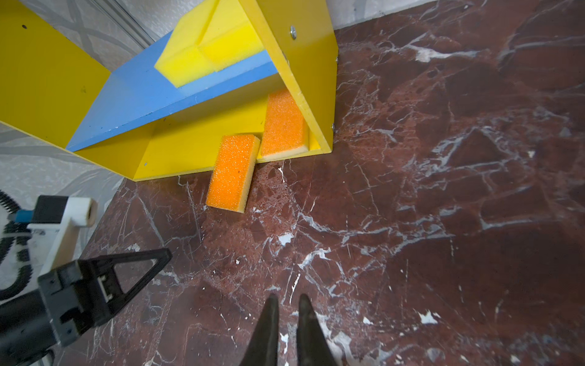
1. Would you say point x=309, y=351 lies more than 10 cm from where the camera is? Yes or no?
No
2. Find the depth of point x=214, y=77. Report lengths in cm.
About 21.2 cm
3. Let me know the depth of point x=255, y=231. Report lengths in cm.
About 29.3 cm
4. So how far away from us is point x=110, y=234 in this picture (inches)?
About 18.5 in
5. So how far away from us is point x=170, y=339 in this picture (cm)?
About 28.4 cm
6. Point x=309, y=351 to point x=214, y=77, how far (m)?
About 0.228 m
